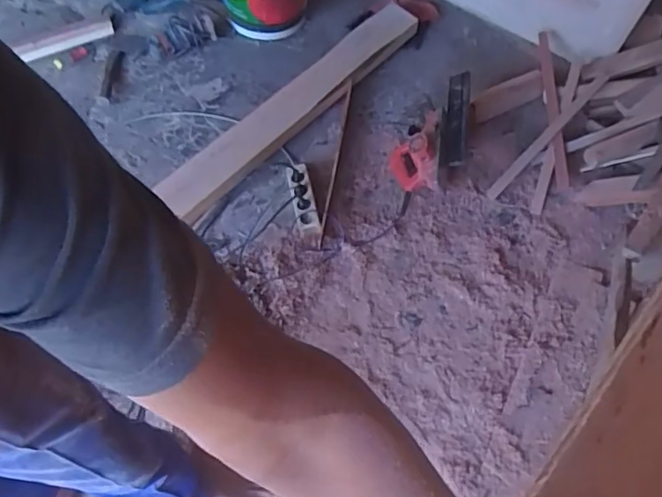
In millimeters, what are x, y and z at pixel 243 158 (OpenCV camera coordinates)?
(-242, -249, 1541)

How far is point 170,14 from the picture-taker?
1668mm

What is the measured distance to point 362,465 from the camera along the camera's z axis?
0.322 metres

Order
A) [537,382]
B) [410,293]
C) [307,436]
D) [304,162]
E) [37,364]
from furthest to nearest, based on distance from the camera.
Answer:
[304,162] > [410,293] > [537,382] > [37,364] > [307,436]

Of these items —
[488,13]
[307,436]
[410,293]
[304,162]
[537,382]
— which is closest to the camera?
[307,436]

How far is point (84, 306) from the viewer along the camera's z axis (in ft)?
0.712

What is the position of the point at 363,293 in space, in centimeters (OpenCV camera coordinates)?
(8.0, 11.3, 138.8)

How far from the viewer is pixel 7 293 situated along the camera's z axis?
20.8 cm

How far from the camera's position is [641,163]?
4.927 ft

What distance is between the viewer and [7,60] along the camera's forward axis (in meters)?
0.198

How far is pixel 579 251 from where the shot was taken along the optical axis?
1476 millimetres

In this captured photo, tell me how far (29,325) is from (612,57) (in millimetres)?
1886

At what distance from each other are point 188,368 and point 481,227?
133.6cm

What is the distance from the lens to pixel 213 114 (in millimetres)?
1594

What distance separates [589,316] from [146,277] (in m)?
1.335

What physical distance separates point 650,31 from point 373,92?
87.4 centimetres

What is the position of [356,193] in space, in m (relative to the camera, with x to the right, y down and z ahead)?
(0.068, -0.149, 1.516)

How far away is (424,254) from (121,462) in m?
0.930

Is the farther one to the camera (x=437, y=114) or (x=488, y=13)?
(x=488, y=13)

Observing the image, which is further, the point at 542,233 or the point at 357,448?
the point at 542,233

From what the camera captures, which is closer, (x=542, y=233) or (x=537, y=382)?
(x=537, y=382)

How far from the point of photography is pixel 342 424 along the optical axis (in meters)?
0.311

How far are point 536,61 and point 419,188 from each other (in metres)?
0.657
